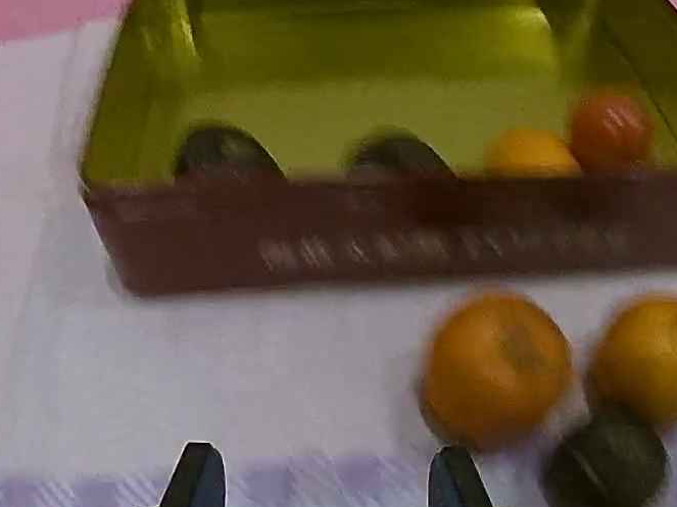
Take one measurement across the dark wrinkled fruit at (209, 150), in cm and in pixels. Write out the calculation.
Real size ≈ 3.1 cm
Endpoints: (178, 150), (266, 150)
Size in the image = 266 − 178 = 88 px
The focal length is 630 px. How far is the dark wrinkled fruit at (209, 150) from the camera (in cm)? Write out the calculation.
Depth = focal length × real size / size in the image = 630 × 3.1 / 88 = 22.2 cm
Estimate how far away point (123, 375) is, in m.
0.19
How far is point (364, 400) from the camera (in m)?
0.19
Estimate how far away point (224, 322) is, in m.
0.20
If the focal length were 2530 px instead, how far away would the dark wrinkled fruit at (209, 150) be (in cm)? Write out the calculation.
Depth = focal length × real size / size in the image = 2530 × 3.1 / 88 = 89.1 cm
